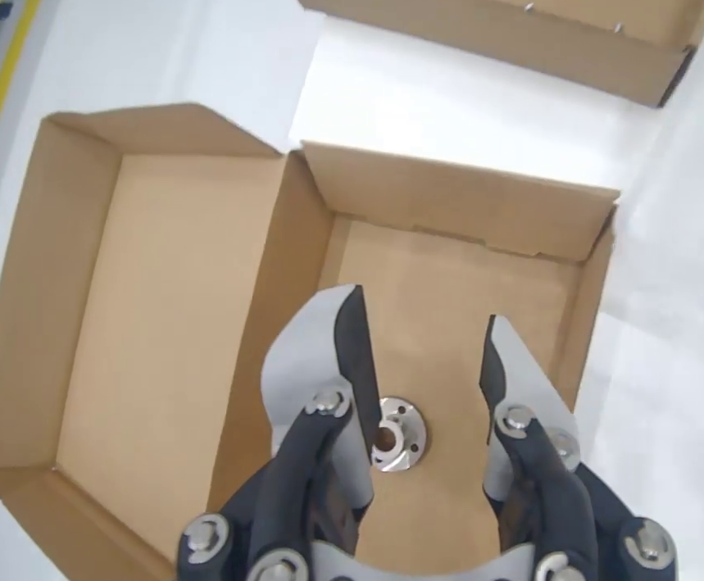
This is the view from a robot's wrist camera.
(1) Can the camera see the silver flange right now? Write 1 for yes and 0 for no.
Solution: 1
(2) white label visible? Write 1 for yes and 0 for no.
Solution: 0
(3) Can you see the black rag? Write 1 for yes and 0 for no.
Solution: 0
